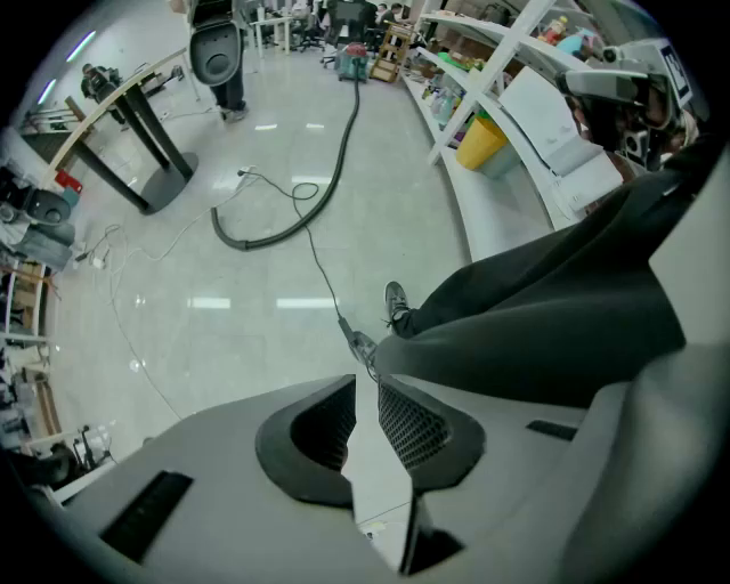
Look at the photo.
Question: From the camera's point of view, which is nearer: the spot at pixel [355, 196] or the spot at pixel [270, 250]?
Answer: spot at pixel [270, 250]

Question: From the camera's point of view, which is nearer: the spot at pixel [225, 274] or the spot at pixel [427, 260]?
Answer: spot at pixel [225, 274]

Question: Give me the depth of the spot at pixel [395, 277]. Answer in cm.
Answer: 88.9

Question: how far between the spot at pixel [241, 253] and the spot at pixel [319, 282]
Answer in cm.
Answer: 43.4

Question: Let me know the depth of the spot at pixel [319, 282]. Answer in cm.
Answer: 80.7

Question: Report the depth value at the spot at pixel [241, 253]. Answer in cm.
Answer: 74.8

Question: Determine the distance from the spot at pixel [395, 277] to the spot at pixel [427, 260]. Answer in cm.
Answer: 23.0

